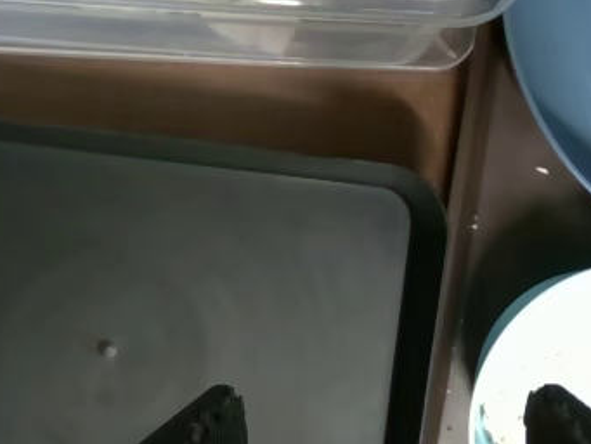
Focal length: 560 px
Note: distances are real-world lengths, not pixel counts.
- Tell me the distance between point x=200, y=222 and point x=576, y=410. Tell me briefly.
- 19 centimetres or so.
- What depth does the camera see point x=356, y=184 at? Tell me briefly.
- That's 24 centimetres.
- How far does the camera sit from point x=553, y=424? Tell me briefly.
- It's about 8 centimetres away.
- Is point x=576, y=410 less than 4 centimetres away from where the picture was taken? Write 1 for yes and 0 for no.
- 0
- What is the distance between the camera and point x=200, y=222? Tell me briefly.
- It's 25 centimetres away.
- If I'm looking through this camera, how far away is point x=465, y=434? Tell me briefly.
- Roughly 24 centimetres.
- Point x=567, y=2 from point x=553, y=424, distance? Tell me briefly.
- About 20 centimetres, straight-line.
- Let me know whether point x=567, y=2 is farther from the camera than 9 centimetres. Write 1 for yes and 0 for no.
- 1
